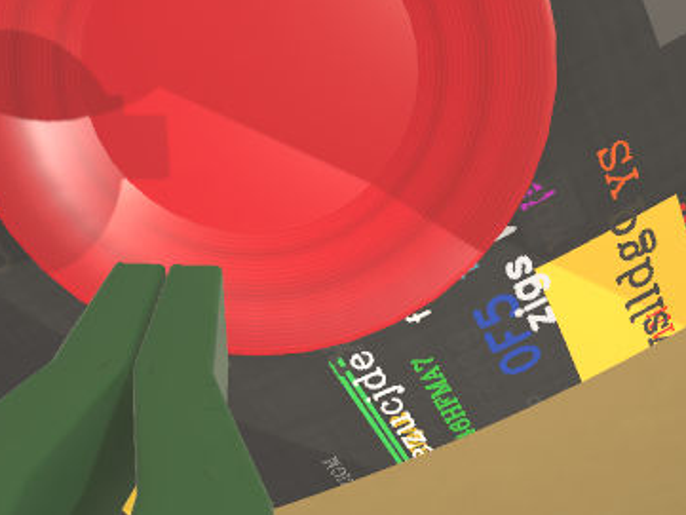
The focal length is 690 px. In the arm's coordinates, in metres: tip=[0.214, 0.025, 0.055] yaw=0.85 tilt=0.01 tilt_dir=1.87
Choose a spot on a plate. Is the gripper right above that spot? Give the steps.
Plate: pixel (255, 50)
Where the gripper would land: (246, 96)
Offset right in the image ≈ 0.003 m
Offset up in the image ≈ 0.016 m
Image right, in the arm's axes = (cos(yaw), sin(yaw)) = (cos(0.85), sin(0.85)) = (0.660, 0.751)
Image up, in the arm's axes = (-sin(yaw), cos(yaw)) = (-0.751, 0.660)
Move = offset right × image right + offset up × image up = 0.003 × (0.660, 0.751) + 0.016 × (-0.751, 0.660) = (-0.010, 0.013) m
Goal = tip + move = (0.214, 0.025) + (-0.010, 0.013) = (0.204, 0.038) m
Distance to move = √((-0.010)² + 0.013²) = 0.016 m
Lined up (within 0.02 m)? 0.016 < 0.02, so yes
